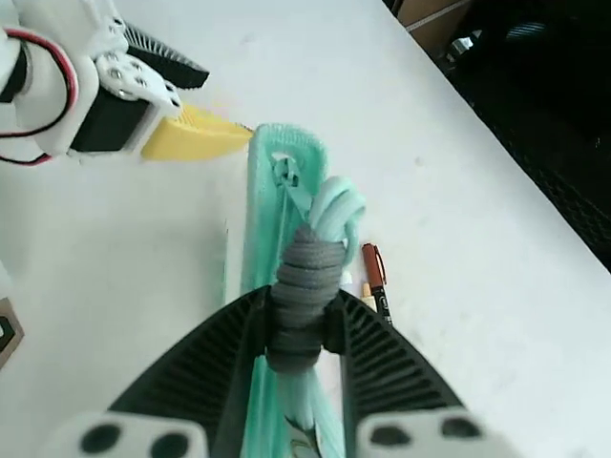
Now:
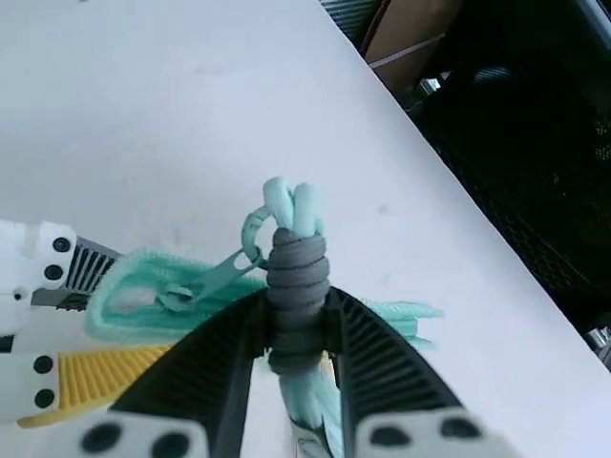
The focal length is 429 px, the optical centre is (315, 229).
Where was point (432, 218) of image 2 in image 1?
[470, 170]
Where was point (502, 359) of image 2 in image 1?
[538, 302]
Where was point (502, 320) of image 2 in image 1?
[539, 266]
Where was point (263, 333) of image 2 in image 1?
on the gripper
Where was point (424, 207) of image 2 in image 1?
[461, 160]
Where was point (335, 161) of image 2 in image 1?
[375, 117]
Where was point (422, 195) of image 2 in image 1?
[459, 148]
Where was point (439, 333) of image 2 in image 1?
[477, 276]
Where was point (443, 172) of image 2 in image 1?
[480, 126]
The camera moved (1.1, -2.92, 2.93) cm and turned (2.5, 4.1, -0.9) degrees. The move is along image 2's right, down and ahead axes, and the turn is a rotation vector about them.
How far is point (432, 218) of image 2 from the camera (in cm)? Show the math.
In image 1: (470, 170)
Lens distortion: small
With the camera's turn undone = (470, 170) rotated by (-2.5, -4.1, 0.9) degrees = (436, 192)
Parallax in y = 192 − 218 = -26 px
Pixels from centre = 192 − 229 = -37 px
Depth = (focal length × move down − pixels from centre × move ahead) ÷ parallax = (429 × (-2.92) − (-37) × 2.93) ÷ (-26) = (-1252.68 − (-108.41)) ÷ (-26) = -1144.27 ÷ (-26) = 44.0 cm
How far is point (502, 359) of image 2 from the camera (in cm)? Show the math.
In image 1: (538, 302)
Lens distortion: small
With the camera's turn undone = (538, 302) rotated by (-2.5, -4.1, 0.9) degrees = (501, 322)
Parallax in y = 322 − 359 = -37 px
Pixels from centre = 322 − 229 = 93 px
Depth = (focal length × move down − pixels from centre × move ahead) ÷ parallax = (429 × (-2.92) − 93 × 2.93) ÷ (-37) = (-1252.68 − 272.49) ÷ (-37) = -1525.17 ÷ (-37) = 41.2 cm
